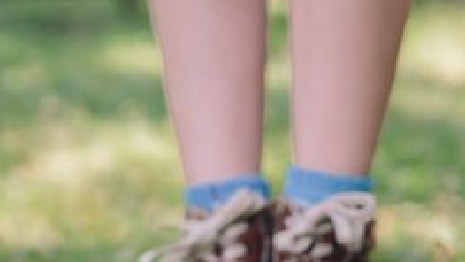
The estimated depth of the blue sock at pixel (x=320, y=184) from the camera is 1.61 m.
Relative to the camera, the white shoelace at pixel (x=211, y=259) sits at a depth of 1.64 m.
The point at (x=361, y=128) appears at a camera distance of 1.61 m.
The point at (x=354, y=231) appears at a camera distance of 1.60 m.
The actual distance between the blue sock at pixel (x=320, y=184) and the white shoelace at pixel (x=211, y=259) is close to 0.12 m.
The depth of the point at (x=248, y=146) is 1.67 m.
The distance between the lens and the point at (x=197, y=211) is 1.66 m.
